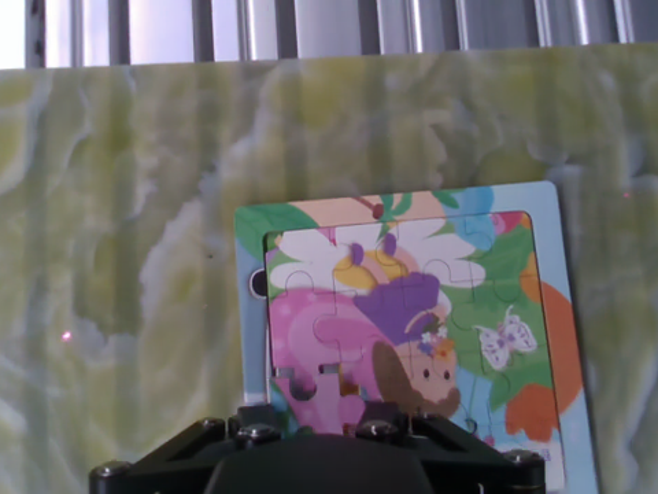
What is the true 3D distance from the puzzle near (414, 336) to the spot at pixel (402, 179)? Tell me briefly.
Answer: Just about 72 mm.
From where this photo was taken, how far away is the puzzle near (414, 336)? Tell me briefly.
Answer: Maybe 272 mm.
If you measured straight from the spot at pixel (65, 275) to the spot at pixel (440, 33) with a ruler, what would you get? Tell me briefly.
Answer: ~208 mm
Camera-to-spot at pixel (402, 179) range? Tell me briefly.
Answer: 286 mm from the camera.
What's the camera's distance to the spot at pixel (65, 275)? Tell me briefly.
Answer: 280 mm.
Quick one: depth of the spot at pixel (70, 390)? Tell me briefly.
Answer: Depth: 274 mm.
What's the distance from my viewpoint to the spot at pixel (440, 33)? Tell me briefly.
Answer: 297 mm.
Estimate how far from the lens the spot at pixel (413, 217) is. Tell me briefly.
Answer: 278 mm from the camera.
